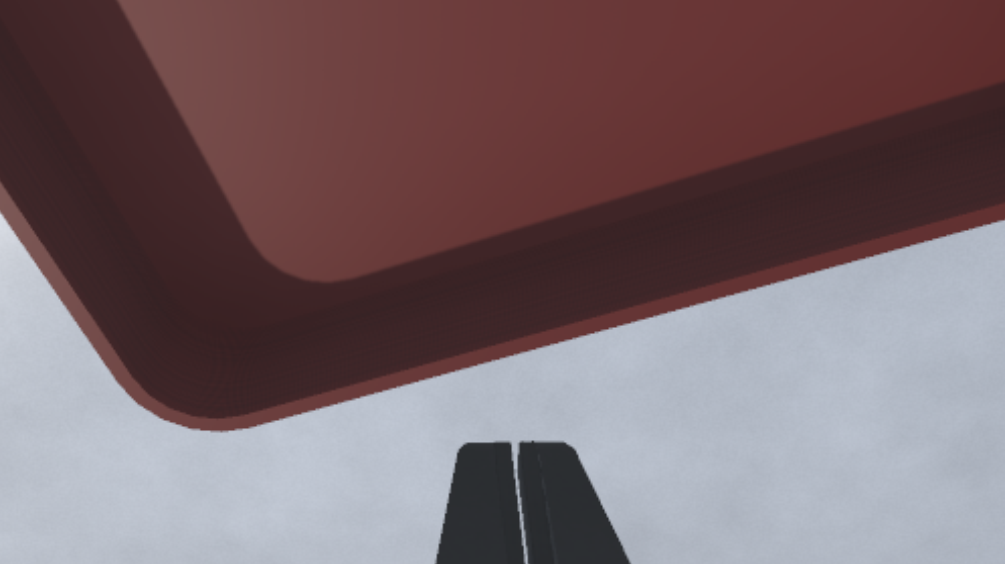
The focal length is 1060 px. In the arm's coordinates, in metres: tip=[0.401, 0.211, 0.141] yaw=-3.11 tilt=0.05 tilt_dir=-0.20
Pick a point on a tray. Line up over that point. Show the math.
Tray: pixel (504, 31)
Spot straight below the gripper: (491, 2)
Error right in the picture ≈ 0.003 m
Error up in the picture ≈ -0.007 m
Picture right, in the arm's axes = (cos(yaw), sin(yaw)) = (cos(-3.11), sin(-3.11)) = (-1.000, -0.032)
Picture up, in the arm's axes = (-sin(yaw), cos(yaw)) = (0.032, -1.000)
Move = error right * picture right + error up * picture up = 0.003 * (-1.000, -0.032) + (-0.007) * (0.032, -1.000) = (-0.003, 0.007) m
New position = tip + move = (0.401, 0.211) + (-0.003, 0.007) = (0.398, 0.218) m
Distance to move = sqrt((-0.003)^2 + 0.007^2) = 0.008 m
Lined up already (within 0.02 m)? 0.008 < 0.02, so yes
